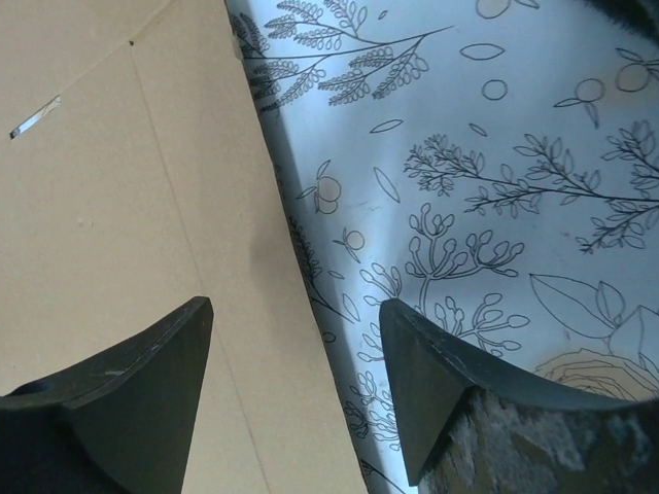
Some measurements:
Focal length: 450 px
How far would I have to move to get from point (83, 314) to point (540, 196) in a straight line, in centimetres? 24.4
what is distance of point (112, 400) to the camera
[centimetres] 6.8
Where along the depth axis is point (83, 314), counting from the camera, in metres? 0.252
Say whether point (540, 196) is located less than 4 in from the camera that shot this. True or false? false
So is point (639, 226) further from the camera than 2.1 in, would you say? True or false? true
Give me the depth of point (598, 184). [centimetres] 12.4
